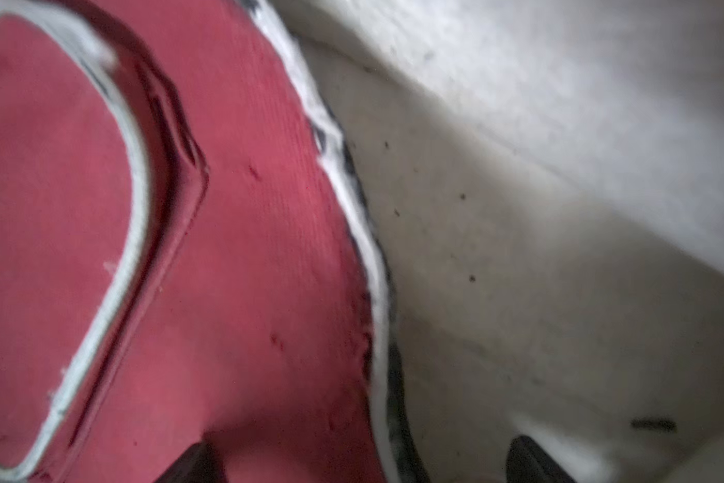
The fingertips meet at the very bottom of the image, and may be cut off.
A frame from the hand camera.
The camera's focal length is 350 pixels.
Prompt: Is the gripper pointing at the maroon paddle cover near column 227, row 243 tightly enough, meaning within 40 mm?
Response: nope

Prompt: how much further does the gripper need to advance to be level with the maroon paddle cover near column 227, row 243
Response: about 1.0 in

